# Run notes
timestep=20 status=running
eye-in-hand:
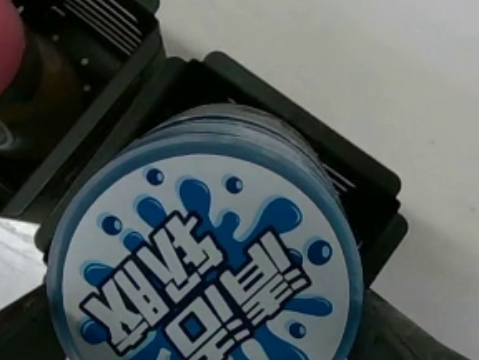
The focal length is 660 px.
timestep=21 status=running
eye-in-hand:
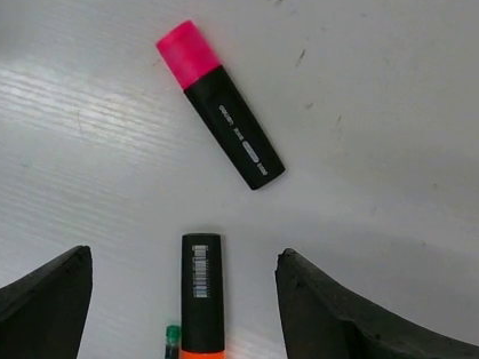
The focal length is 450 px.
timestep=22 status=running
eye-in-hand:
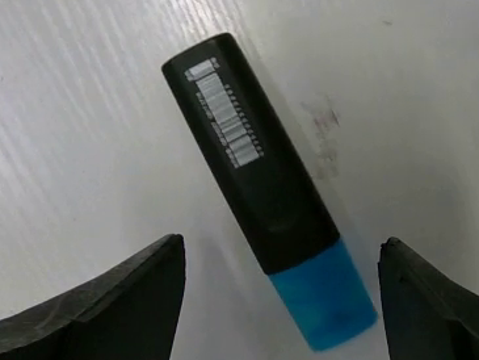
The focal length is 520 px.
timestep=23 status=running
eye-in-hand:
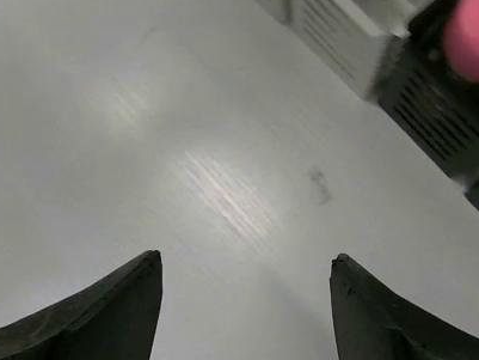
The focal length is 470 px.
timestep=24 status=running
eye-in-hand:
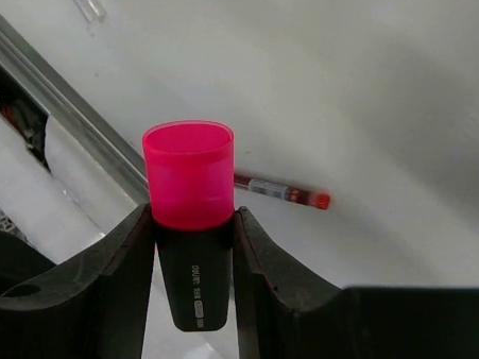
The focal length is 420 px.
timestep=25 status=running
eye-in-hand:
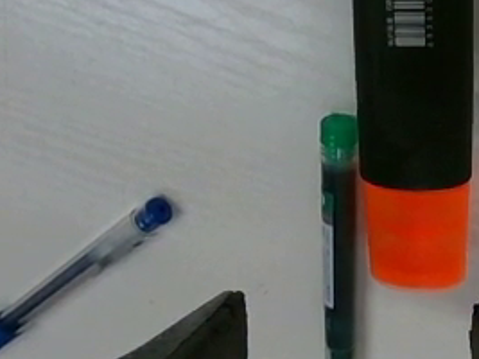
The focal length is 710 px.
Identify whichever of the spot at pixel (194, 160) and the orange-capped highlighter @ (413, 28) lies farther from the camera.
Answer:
The spot at pixel (194, 160).
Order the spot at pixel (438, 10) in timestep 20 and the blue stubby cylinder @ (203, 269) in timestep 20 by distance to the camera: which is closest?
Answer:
The blue stubby cylinder @ (203, 269) in timestep 20.
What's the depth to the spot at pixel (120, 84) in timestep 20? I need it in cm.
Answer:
19.1 centimetres.
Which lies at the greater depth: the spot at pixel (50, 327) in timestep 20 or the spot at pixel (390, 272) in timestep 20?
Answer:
The spot at pixel (390, 272) in timestep 20.
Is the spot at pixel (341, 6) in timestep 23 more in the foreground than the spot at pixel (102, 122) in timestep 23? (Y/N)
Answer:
Y.
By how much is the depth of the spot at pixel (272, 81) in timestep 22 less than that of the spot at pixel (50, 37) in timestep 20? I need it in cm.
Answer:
13.0 centimetres.
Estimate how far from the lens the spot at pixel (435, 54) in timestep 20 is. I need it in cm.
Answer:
30.7 centimetres.
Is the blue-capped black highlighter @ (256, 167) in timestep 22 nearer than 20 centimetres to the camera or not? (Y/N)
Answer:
Y.
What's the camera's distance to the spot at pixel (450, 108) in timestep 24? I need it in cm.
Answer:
19.4 centimetres.
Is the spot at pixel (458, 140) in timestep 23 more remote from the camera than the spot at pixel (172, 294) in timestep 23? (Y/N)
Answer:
N.
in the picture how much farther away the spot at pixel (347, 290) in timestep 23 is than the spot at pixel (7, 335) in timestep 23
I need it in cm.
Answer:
3.0 centimetres.
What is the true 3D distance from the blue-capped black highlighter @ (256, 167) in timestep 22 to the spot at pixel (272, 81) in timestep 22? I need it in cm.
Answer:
2.9 centimetres.
